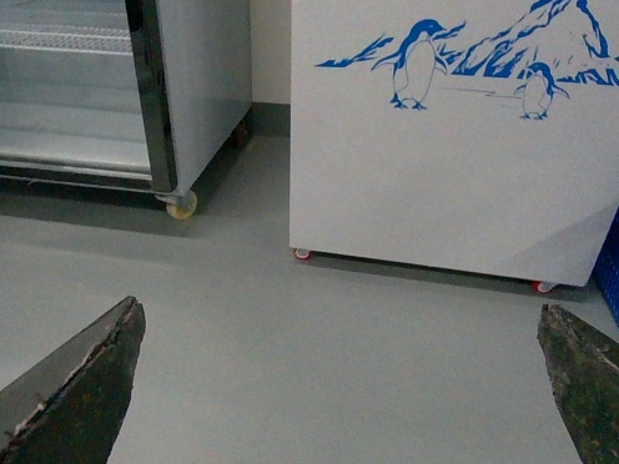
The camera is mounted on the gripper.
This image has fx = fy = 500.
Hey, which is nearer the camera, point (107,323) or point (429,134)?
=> point (107,323)
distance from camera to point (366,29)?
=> approx. 27.1 inches
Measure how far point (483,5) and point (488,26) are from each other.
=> approx. 1.1 inches
